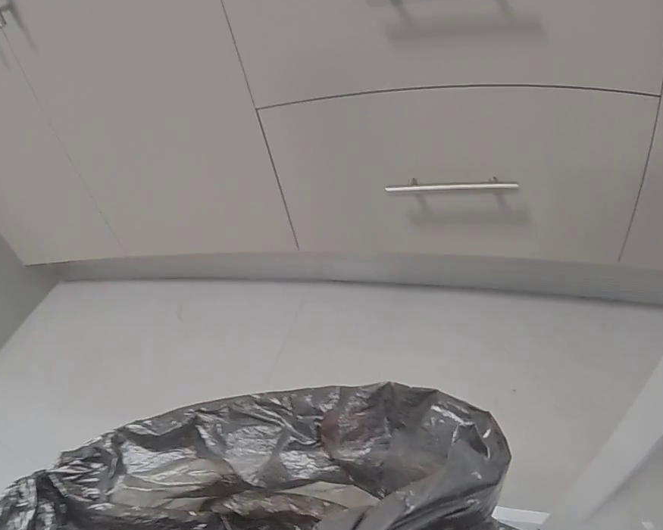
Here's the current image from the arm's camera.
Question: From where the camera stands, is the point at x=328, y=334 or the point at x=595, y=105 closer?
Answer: point at x=595, y=105

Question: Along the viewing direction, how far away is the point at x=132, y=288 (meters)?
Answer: 0.85

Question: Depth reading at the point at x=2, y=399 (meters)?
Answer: 0.64

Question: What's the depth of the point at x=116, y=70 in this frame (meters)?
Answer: 0.48

